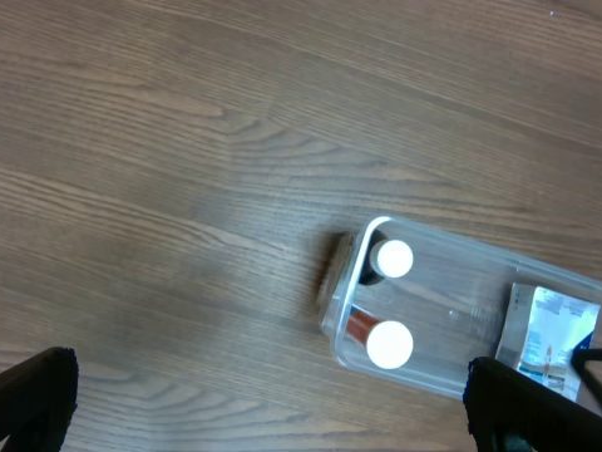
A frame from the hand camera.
end effector advance needed to reach the container @ (445, 299)	298 millimeters
the container @ (445, 299) side relative to gripper (left/right)	right
